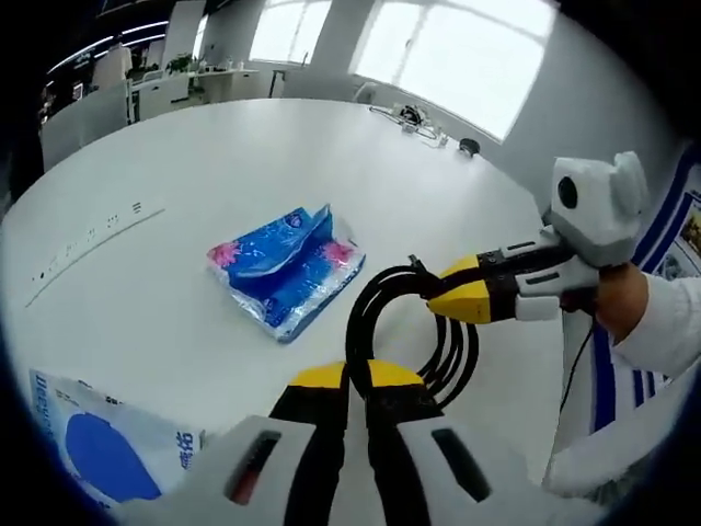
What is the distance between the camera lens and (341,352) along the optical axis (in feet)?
0.572

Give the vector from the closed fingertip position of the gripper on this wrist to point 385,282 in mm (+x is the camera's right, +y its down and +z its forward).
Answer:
(21, -36, 31)

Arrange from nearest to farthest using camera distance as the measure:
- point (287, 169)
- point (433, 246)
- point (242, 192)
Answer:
point (242, 192), point (433, 246), point (287, 169)

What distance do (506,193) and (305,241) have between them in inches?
35.71

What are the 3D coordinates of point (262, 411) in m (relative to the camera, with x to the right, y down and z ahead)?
(-0.065, 0.103, 0.124)

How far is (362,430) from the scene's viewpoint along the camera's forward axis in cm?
13.5

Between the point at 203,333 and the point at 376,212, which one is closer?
the point at 203,333

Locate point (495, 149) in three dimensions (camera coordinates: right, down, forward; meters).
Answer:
(1.137, -0.916, 1.489)

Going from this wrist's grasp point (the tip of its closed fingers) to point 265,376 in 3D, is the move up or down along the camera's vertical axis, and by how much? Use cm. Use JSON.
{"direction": "down", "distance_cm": 3.2}

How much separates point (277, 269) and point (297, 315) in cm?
4.0

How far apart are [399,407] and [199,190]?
0.324 metres

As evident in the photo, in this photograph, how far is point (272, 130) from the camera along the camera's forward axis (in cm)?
44.8

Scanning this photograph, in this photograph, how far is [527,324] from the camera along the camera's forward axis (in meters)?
0.267

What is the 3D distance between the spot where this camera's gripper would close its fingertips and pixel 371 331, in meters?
0.021

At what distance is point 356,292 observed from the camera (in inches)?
8.68

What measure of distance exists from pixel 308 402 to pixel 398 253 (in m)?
0.227

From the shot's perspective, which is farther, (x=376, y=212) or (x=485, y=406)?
(x=376, y=212)

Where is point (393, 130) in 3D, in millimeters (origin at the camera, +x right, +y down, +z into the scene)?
(143, -509, 796)

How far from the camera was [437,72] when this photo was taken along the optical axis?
4.809 feet

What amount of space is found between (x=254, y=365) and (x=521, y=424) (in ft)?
0.910

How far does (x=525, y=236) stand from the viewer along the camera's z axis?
19.97 inches

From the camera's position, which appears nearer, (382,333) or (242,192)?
(382,333)

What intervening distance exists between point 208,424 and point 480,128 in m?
2.184

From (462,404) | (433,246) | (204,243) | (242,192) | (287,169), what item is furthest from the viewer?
(287,169)

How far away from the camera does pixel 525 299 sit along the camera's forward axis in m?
0.114

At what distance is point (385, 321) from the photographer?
0.676ft

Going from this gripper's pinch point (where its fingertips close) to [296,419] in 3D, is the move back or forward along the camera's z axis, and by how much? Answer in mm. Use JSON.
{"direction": "back", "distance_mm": 66}
